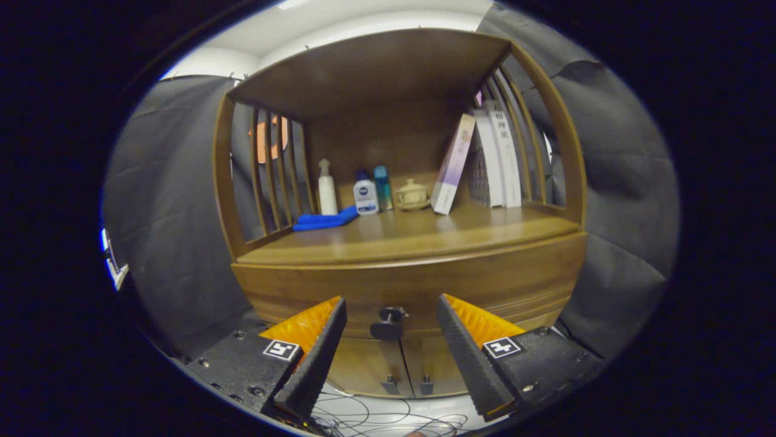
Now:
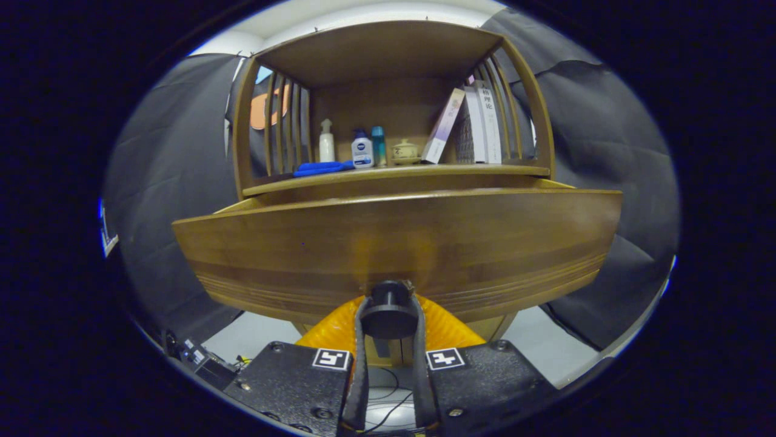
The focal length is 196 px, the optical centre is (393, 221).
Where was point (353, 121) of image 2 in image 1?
[353, 158]
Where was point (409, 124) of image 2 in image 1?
[415, 158]
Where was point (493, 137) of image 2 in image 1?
[511, 174]
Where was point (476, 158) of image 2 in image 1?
[493, 201]
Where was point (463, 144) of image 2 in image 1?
[477, 182]
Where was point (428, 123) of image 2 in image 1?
[435, 156]
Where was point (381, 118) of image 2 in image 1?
[383, 153]
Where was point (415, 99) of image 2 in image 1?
[419, 127]
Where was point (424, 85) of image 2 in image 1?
[427, 110]
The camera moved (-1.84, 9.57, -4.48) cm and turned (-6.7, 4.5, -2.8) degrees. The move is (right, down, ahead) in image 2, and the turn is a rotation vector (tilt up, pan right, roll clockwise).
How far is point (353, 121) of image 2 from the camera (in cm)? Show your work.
Match in image 1: (353, 158)
Lens distortion: too large to triangulate
Depth ≈ 56.9 cm
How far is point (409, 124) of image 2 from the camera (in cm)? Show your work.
Match in image 1: (415, 158)
Lens distortion: too large to triangulate
Depth ≈ 57.2 cm
